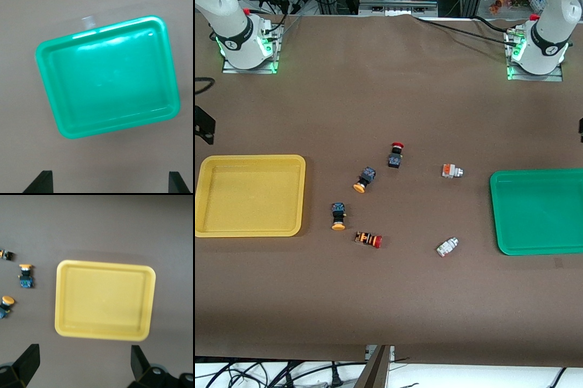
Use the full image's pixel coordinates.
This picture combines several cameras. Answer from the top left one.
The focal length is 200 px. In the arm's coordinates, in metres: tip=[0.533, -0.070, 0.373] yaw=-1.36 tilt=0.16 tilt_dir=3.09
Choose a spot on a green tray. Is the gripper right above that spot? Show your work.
Green tray: at (107, 129)
Going straight down, the gripper lands at: (126, 88)
Error right in the image ≈ -0.055 m
Error up in the image ≈ -0.114 m
Image right, in the arm's axes = (cos(yaw), sin(yaw)) = (cos(-1.36), sin(-1.36)) = (0.209, -0.978)
Image up, in the arm's axes = (-sin(yaw), cos(yaw)) = (0.978, 0.209)
Move = error right × image right + error up × image up = -0.055 × (0.209, -0.978) + (-0.114) × (0.978, 0.209) = (-0.123, 0.030) m
New position = tip + move = (0.533, -0.070) + (-0.123, 0.030) = (0.410, -0.040) m
Length of the move = √((-0.123)² + 0.030²) = 0.127 m
Lined up (within 0.02 m)? 0.127 ≥ 0.02, so no
